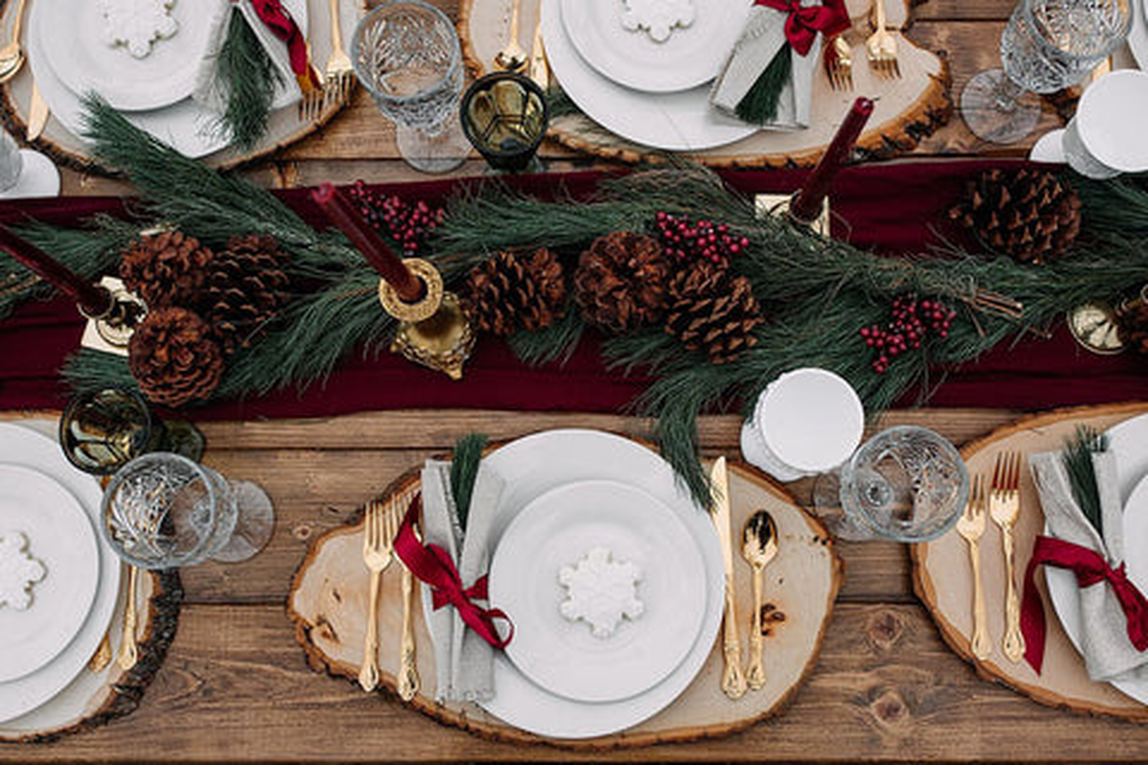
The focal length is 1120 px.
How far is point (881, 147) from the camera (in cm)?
113.8
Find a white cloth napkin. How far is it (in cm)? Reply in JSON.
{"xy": [472, 565], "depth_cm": 103.3}
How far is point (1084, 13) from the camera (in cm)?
111.4
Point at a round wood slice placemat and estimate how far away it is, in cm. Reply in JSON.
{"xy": [685, 718], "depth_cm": 105.0}
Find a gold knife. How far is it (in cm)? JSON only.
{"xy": [730, 608], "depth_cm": 105.6}
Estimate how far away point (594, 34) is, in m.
1.124
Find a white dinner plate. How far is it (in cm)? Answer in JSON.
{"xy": [625, 543], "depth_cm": 105.0}
